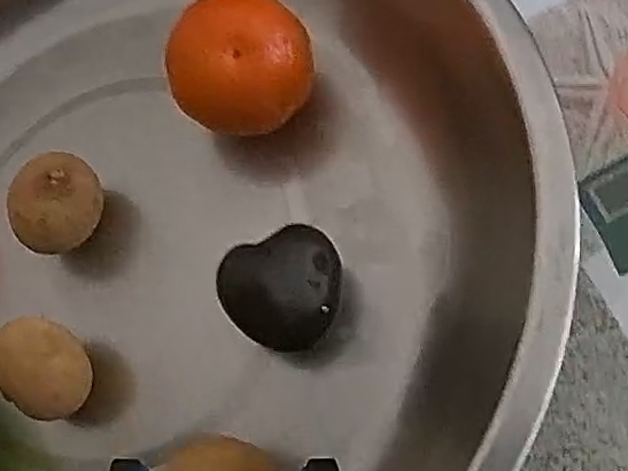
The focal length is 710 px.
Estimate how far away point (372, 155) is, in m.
0.17
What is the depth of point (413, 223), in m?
0.16
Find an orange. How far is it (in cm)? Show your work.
Pixel: (235, 58)
Edges: (165, 62), (312, 62)
Size in pixels = 312 - 165 = 147 px
True size ≈ 3.5 cm
Depth = focal length · true size / size in pixels = 710 · 3.5 / 147 = 16.9 cm
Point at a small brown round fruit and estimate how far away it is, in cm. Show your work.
Pixel: (38, 363)
Edges: (0, 327), (80, 407)
Size in pixels = √((80 - 0)² + (407 - 327)²) = 113 px
True size ≈ 2.7 cm
Depth = focal length · true size / size in pixels = 710 · 2.7 / 113 = 17.0 cm
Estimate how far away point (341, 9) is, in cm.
17.3
